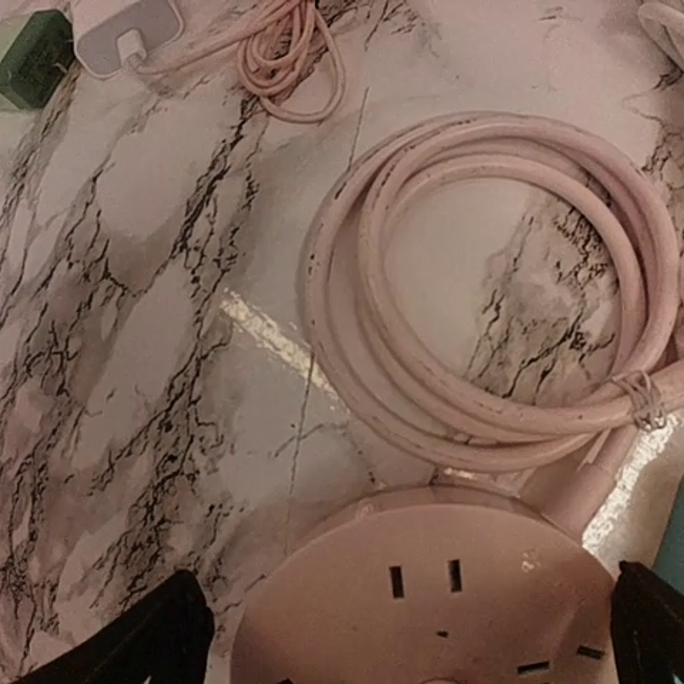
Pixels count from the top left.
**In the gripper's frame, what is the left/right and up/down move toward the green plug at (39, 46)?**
15.1 centimetres to the left, then 14.7 centimetres up

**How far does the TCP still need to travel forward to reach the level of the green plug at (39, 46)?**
Approx. 10.8 centimetres

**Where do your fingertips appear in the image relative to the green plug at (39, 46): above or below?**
Below

